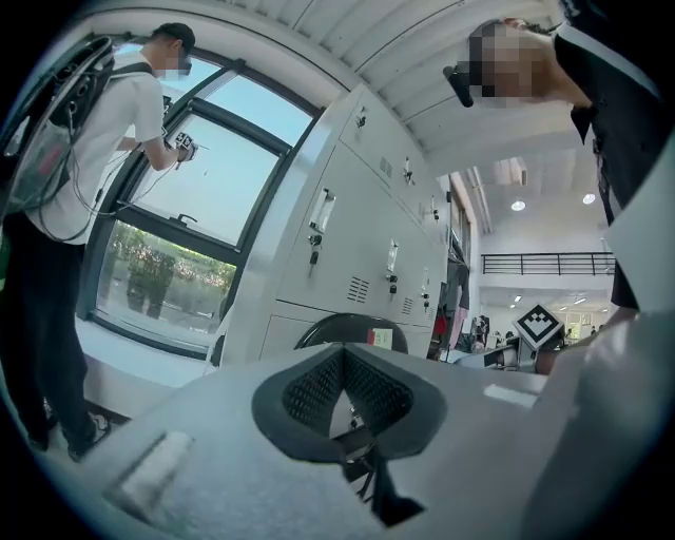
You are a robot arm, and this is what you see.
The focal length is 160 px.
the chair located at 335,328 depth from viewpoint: 34 cm.
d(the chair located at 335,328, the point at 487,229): 815 cm.
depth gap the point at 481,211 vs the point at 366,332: 421 cm.
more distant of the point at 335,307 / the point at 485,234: The point at 485,234.
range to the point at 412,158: 65 cm.
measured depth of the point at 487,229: 528 cm.
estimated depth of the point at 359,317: 38 cm.
